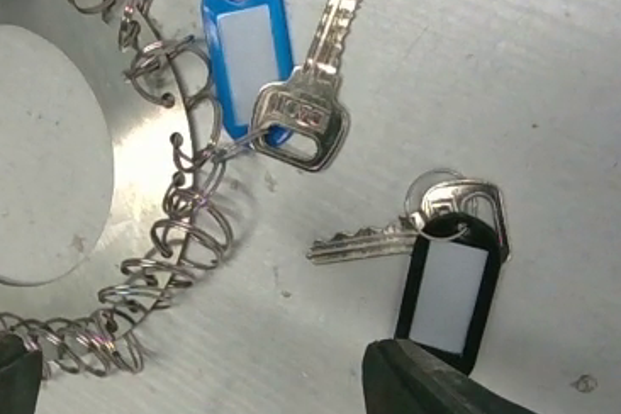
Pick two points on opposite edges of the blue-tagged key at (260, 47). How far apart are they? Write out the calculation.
Physical span: about 2.2 cm
Opposite edges: (213, 56), (289, 42)
Span in the image = sqrt((289 - 213)^2 + (56 - 42)^2) = 77 px
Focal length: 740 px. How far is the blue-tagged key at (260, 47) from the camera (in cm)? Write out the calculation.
Depth = focal length * physical span / span in the image = 740 * 2.2 / 77 = 21.1 cm
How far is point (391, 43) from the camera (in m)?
0.185
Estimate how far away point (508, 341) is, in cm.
19.0
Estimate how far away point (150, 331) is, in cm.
23.8
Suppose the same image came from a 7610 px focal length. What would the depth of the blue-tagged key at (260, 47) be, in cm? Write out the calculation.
Depth = focal length * physical span / span in the image = 7610 * 2.2 / 77 = 217.4 cm
